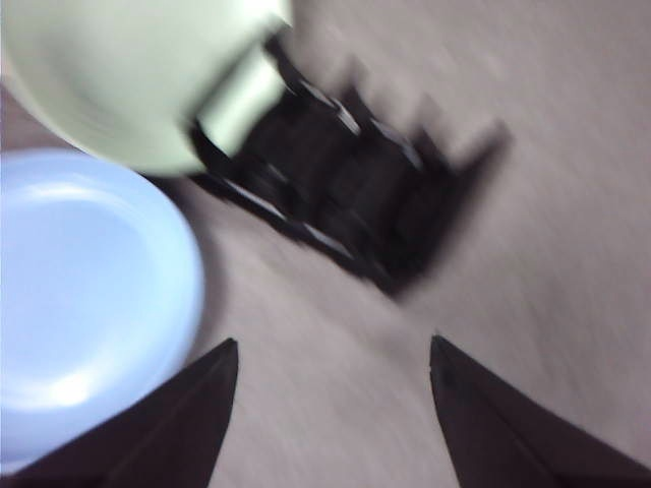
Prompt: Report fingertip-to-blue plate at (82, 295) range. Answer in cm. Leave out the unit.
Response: 24.6

